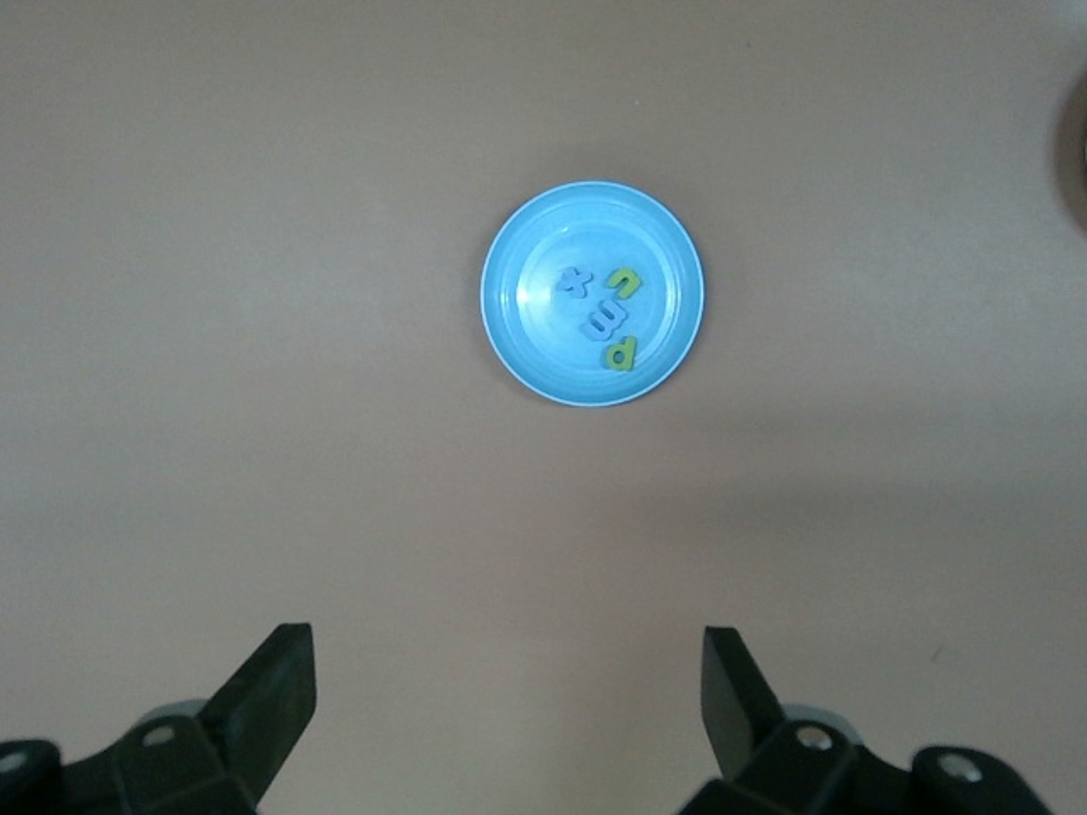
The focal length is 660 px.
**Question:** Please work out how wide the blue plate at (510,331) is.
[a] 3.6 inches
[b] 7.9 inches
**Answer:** b

